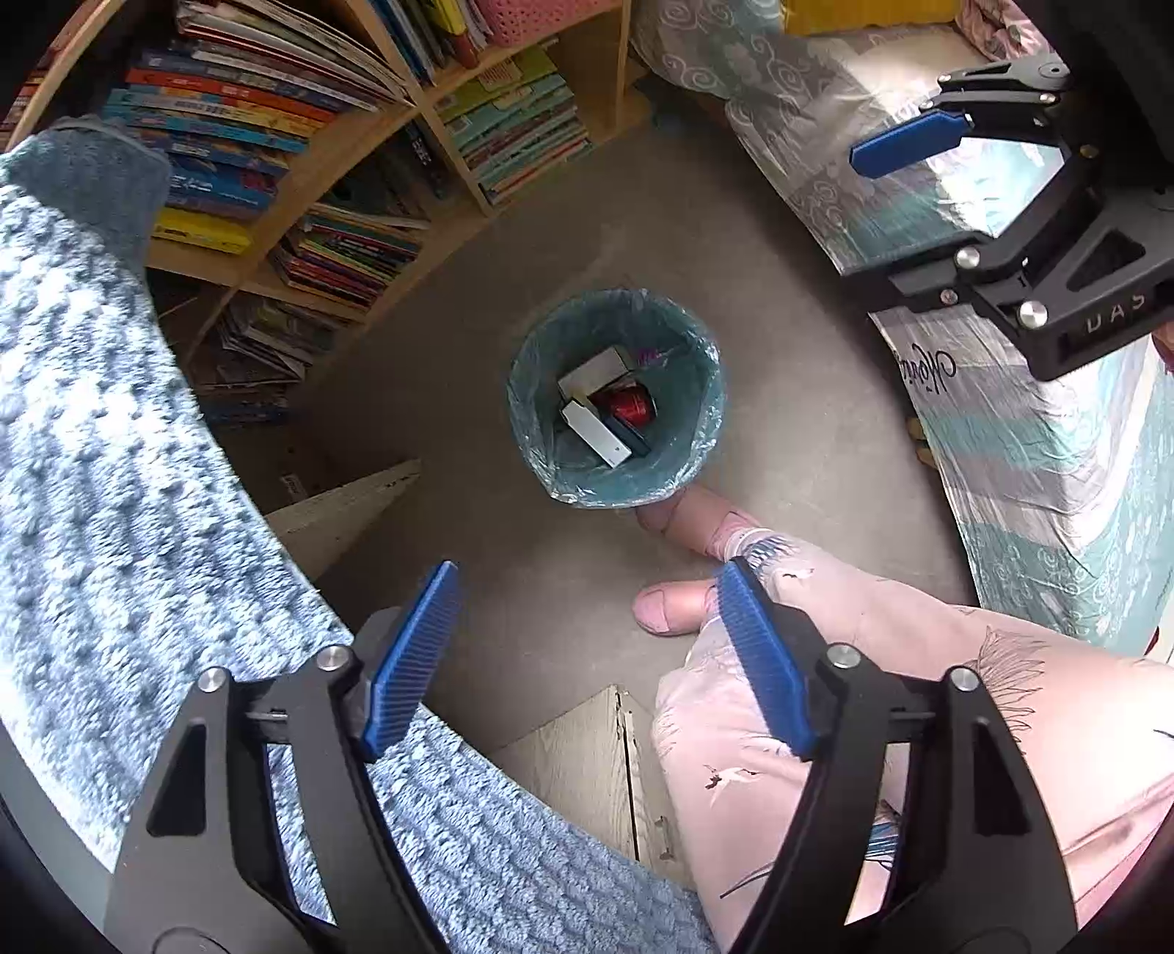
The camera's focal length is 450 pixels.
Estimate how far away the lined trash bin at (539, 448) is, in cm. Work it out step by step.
Physical size ≈ 24.7 cm
Edge pixels: (609, 289), (623, 508)
Apparent size = √((623 − 609)² + (508 − 289)²) = 219 px
Depth = focal length × physical size ÷ apparent size = 450 × 24.7 ÷ 219 = 50.8 cm
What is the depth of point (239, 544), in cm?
16.4
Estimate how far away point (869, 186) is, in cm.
41.4
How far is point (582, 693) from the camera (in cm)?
81.9
